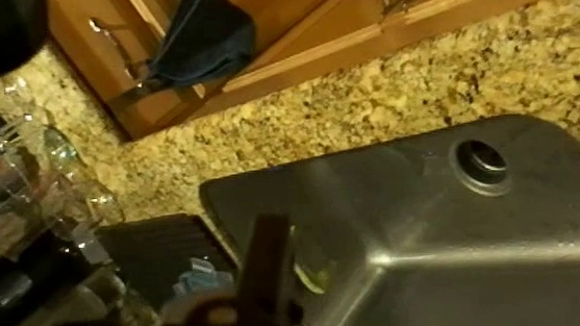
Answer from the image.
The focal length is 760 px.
The distance of the surface at (x=32, y=81) from the surface at (x=41, y=30) is about 1.27 metres.
The vector from the surface at (x=128, y=40) to the surface at (x=169, y=150) has a length of 0.31 metres.
The z-distance from the camera to the surface at (x=128, y=40) is 1.44 metres.
In this image, the depth of the surface at (x=188, y=83) is roughly 1.43 metres.
The difference in camera distance, the surface at (x=10, y=128) minus the surface at (x=41, y=30), is 1.33 metres.
